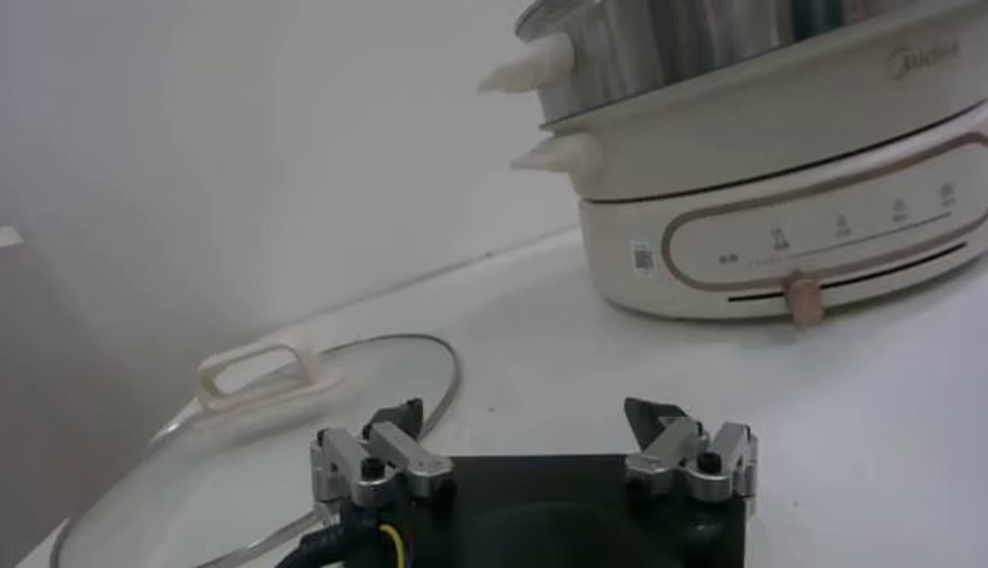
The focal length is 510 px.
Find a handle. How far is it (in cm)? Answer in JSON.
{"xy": [317, 377], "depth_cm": 37.6}
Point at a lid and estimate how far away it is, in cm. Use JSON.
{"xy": [218, 490], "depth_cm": 33.1}
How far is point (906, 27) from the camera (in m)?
0.227
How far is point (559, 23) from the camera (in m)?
0.299
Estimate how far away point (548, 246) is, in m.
0.648
